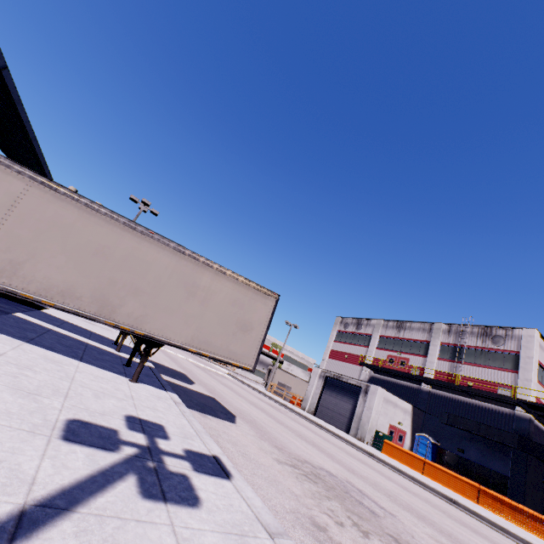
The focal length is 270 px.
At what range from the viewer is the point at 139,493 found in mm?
2850

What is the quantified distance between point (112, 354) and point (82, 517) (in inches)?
369

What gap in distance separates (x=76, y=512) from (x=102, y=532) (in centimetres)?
28

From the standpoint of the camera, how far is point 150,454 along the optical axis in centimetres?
382

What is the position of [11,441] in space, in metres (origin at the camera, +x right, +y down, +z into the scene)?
(-2.62, 1.71, 2.74)

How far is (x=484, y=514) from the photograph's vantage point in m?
13.2

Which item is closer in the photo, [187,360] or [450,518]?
[450,518]

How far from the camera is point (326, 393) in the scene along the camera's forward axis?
2953 cm

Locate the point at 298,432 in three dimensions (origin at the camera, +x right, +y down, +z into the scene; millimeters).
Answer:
(1427, 8541, 14500)

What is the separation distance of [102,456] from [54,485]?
863 mm

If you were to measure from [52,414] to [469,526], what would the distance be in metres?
14.7

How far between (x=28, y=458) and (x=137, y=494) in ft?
3.58

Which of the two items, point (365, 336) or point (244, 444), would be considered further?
point (365, 336)

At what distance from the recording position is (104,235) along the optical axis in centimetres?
730

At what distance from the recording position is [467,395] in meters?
26.0

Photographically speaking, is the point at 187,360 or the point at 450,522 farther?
the point at 187,360

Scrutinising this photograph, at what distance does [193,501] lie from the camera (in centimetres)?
316

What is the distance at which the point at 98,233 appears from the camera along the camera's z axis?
7.24m

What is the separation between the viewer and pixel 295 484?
621cm

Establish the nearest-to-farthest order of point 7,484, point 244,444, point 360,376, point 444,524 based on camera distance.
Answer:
1. point 7,484
2. point 244,444
3. point 444,524
4. point 360,376

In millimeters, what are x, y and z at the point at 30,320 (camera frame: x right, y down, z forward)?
(-8661, 1720, 9742)

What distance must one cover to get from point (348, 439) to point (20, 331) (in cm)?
2155

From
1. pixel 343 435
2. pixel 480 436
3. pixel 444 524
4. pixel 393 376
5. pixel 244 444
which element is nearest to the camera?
pixel 244 444
